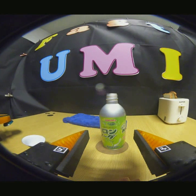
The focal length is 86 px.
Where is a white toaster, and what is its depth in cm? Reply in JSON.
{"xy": [173, 109], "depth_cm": 32.3}
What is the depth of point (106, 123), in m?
0.19
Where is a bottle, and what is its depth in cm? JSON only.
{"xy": [112, 125], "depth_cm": 18.9}
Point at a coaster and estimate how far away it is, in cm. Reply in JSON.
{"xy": [99, 148], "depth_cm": 21.9}
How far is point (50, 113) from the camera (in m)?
0.61
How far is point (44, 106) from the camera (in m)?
0.57
